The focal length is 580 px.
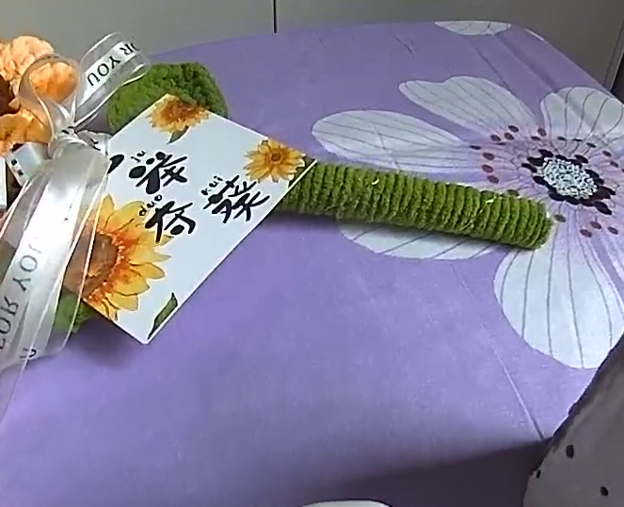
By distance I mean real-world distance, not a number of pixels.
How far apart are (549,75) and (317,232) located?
9.65 inches

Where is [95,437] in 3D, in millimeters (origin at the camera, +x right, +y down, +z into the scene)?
(-78, 62, 188)

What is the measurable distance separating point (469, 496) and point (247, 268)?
13.0 cm

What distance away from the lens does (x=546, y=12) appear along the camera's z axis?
0.701 m

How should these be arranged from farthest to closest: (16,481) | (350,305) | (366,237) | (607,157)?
(607,157), (366,237), (350,305), (16,481)

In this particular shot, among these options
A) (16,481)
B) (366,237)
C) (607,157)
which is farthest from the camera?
(607,157)

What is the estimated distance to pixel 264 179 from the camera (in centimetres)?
24.3

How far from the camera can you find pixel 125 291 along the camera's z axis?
0.207 meters

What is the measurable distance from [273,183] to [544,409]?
14.0 cm

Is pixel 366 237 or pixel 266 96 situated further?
pixel 266 96

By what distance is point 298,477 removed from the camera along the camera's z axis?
6.98 inches

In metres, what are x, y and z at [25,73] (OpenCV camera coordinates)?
(-0.128, -0.087, 0.231)

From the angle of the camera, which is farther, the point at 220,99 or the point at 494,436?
the point at 220,99

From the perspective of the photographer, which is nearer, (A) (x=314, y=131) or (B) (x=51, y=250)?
(B) (x=51, y=250)

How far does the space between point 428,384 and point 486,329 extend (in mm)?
37

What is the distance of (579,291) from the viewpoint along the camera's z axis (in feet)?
0.780

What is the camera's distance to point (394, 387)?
0.202 m

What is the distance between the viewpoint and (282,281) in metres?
0.240

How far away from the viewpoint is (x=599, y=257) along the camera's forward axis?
254mm

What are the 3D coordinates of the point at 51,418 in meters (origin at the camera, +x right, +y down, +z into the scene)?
(-0.098, 0.057, 0.193)

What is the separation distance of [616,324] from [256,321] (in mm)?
154

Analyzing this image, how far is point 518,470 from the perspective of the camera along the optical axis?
0.582ft

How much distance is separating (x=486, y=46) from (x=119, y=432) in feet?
1.236
